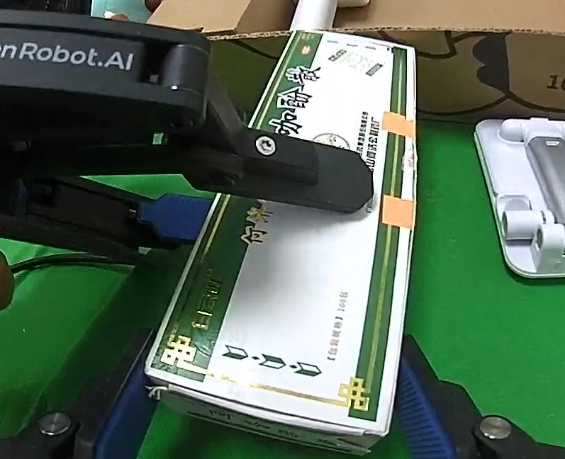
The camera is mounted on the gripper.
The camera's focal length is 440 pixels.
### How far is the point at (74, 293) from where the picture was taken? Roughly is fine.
About 8 inches.

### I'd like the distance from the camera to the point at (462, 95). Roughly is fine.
Approximately 8 inches.

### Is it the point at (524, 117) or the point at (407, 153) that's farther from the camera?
The point at (524, 117) is the more distant one.

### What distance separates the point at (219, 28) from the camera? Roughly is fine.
It's about 9 inches away.

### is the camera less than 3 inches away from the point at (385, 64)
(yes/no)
no

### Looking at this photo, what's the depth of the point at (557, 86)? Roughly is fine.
That's 7 inches.

